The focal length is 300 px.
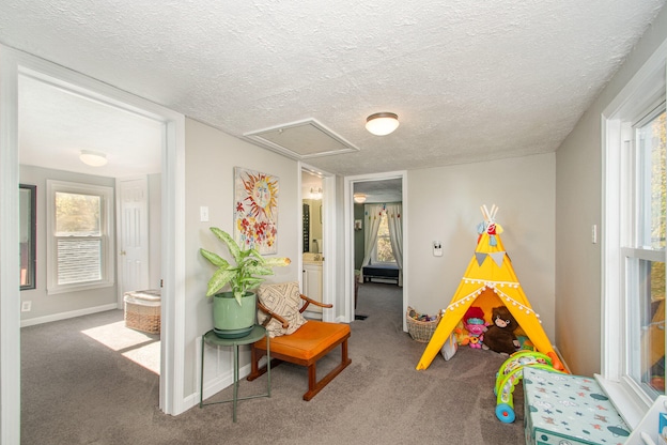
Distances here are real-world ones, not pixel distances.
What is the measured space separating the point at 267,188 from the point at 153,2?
197 centimetres

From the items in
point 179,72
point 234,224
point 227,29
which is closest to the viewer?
point 227,29

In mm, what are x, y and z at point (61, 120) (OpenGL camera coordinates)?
(-2328, 874, -2567)

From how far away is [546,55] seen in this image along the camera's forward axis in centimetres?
145

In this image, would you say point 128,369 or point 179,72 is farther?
point 128,369

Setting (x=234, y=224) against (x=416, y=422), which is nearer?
(x=416, y=422)

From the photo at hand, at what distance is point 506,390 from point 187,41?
282cm

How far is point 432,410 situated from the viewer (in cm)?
221

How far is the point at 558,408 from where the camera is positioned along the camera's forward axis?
4.92 ft

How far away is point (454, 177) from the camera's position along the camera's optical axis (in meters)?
3.75

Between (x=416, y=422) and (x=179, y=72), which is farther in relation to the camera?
(x=416, y=422)

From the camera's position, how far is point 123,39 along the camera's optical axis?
1.33m

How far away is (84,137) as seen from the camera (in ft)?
9.94

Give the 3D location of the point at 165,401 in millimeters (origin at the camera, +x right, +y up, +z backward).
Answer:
(-1223, -1302, -2188)

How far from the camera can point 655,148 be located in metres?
1.42

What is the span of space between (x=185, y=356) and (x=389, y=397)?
5.24 ft

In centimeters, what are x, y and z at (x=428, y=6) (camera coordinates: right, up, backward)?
(36, 81, -112)

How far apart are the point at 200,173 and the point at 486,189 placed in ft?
10.3

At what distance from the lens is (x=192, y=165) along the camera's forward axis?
2.30 meters

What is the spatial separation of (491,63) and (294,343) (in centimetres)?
231

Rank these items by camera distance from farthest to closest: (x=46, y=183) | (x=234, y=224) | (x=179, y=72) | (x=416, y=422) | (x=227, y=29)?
(x=46, y=183), (x=234, y=224), (x=416, y=422), (x=179, y=72), (x=227, y=29)

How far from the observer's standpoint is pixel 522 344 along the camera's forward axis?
3059mm

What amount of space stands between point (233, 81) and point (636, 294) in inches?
97.7
